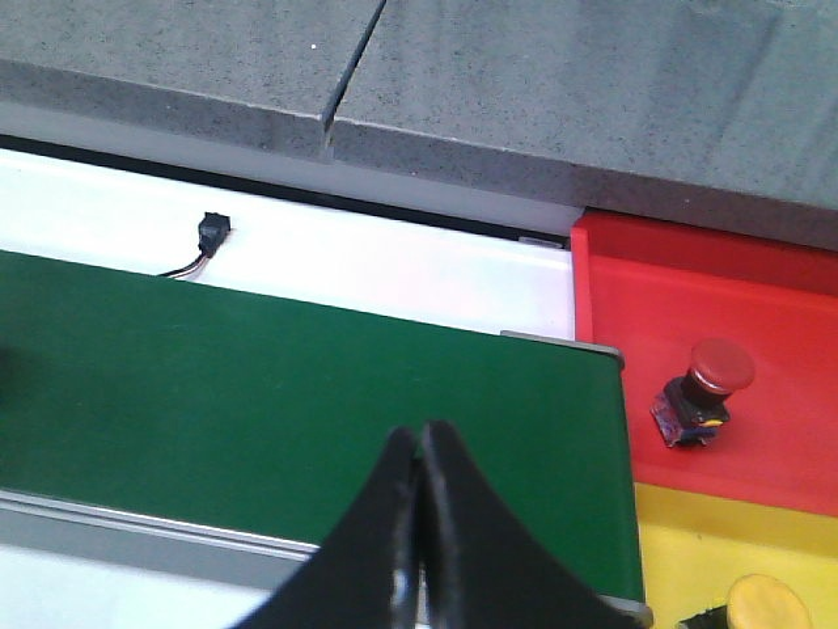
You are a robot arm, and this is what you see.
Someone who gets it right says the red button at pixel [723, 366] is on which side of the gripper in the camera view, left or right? right
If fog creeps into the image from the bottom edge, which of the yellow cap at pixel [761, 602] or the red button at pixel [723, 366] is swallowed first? the yellow cap
